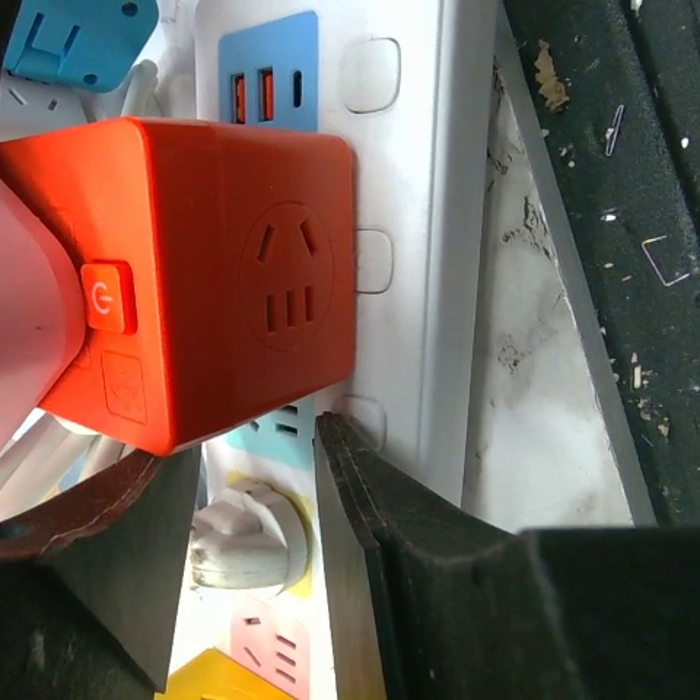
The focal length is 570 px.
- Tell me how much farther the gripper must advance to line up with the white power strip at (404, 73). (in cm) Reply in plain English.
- The white power strip at (404, 73) lies ahead of the gripper tips, along the gripper axis, by 3.2 centimetres.
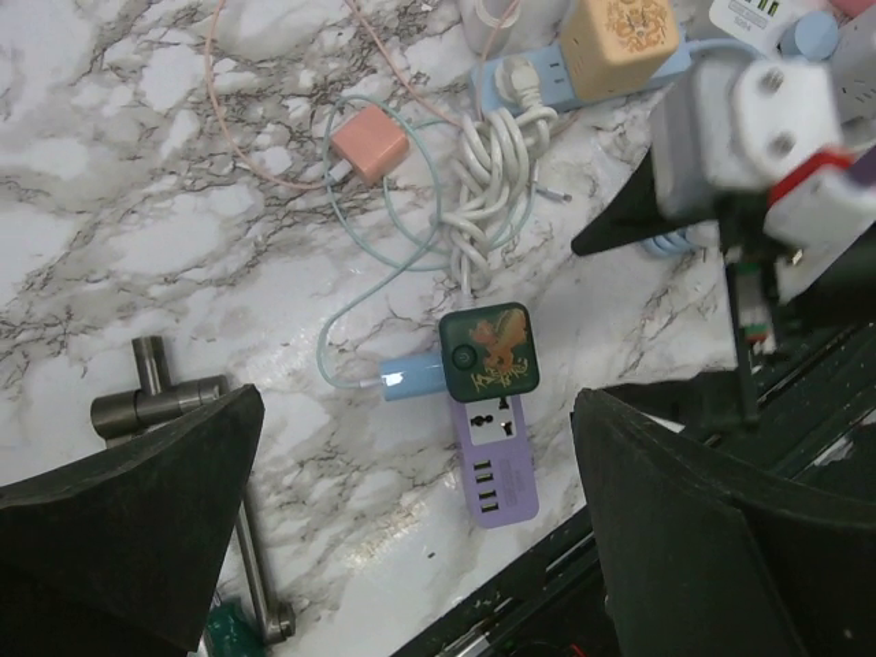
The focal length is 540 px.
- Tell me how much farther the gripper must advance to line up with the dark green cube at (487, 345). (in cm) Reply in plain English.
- The dark green cube at (487, 345) lies ahead of the gripper tips, along the gripper axis, by 12.4 centimetres.
